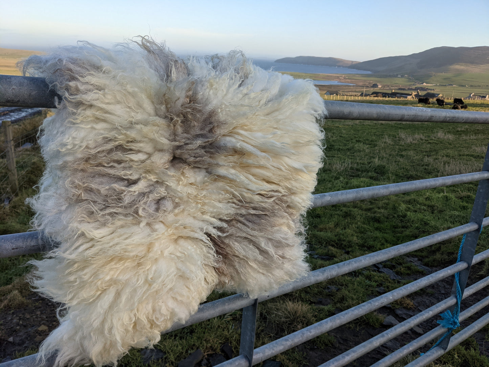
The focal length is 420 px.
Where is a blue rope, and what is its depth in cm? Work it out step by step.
Location: (448, 315)
Endpoints: (436, 347), (481, 225)
Apparent span = √((481 - 436)² + (347 - 225)²) = 130 px
Real span ≈ 55.0 cm
Distance from the camera = focal length × real span / apparent span = 420 × 55.0 / 130 = 177.7 cm
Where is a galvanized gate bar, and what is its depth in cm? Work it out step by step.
Location: (324, 275)
Endpoints: (164, 331), (487, 221)
Apparent span = √((487 - 164)² + (331 - 221)²) = 341 px
Real span ≈ 100.4 cm
Distance from the camera = focal length × real span / apparent span = 420 × 100.4 / 341 = 123.7 cm
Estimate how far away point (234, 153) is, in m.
0.888
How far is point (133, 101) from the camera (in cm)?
83.4
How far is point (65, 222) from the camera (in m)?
0.818
